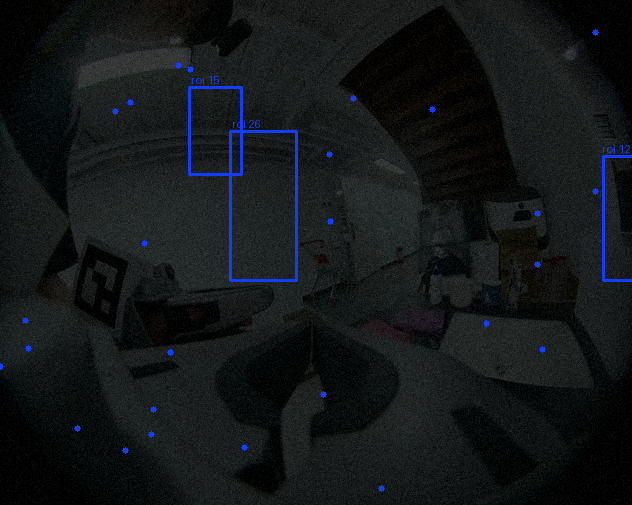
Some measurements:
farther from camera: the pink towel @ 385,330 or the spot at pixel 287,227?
spot at pixel 287,227
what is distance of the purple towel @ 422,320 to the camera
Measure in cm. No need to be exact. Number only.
39
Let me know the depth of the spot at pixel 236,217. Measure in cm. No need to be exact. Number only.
174
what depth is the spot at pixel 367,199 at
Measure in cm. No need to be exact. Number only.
309
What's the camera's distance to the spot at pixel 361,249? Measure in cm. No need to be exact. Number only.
279
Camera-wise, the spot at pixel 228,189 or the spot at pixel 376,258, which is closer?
spot at pixel 228,189
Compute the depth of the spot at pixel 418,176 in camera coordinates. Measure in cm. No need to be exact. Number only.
174
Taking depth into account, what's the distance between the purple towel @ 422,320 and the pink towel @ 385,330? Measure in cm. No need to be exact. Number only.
13
